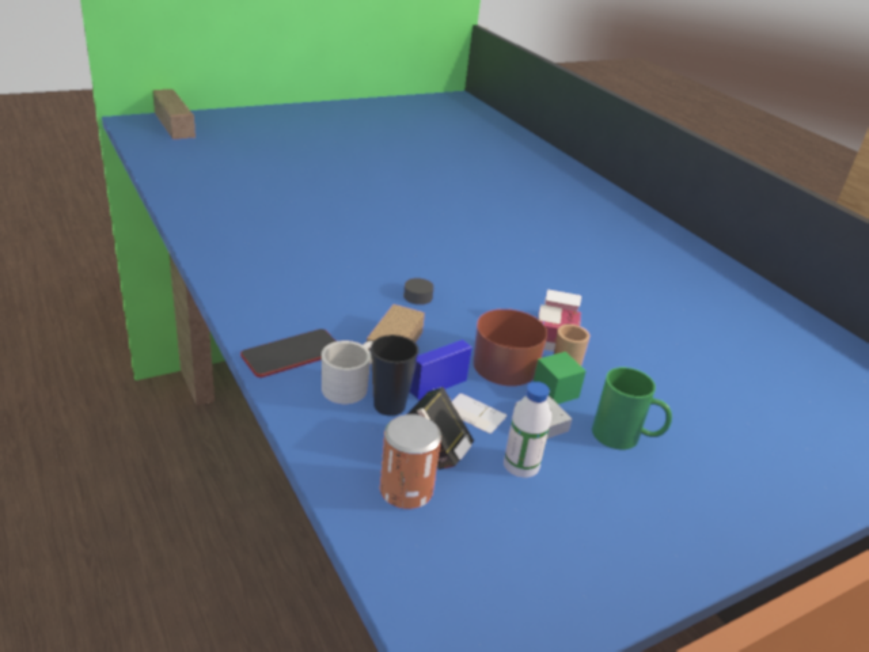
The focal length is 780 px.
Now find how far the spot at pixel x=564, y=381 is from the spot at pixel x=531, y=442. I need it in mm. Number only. 189
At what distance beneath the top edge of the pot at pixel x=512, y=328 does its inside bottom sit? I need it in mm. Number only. 73
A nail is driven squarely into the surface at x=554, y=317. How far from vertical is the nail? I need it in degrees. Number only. 0
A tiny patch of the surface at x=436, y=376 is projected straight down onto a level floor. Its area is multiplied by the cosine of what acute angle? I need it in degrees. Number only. 90
